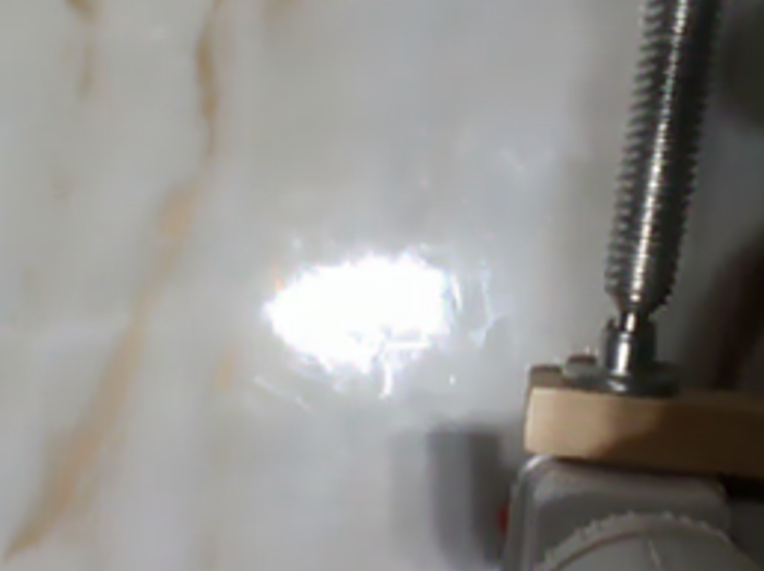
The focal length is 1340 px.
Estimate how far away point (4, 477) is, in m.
0.314
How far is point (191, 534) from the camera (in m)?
0.314
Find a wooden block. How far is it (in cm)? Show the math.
Pixel: (715, 433)
Edge pixels: (703, 474), (714, 394)
Apparent span = sqrt((714 - 703)^2 + (474 - 394)^2) = 81 px
Actual span: about 1.7 cm
Depth = focal length * actual span / apparent span = 1340 * 1.7 / 81 = 28.1 cm
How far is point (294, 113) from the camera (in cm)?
30.2
